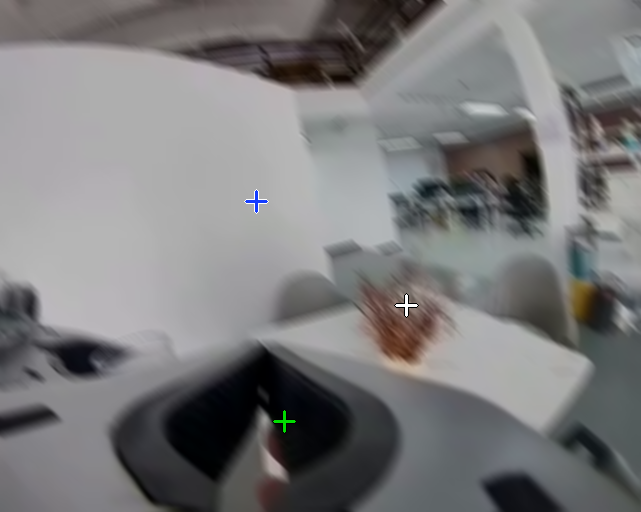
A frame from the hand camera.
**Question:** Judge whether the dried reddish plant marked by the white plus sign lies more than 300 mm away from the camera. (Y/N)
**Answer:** Y

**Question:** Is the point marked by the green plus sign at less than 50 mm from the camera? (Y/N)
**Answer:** N

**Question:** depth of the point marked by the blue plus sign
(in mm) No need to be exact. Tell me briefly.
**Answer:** Around 1426 mm.

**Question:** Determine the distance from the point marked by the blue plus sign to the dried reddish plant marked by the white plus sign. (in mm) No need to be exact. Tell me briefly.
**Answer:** Looks like 1201 mm.

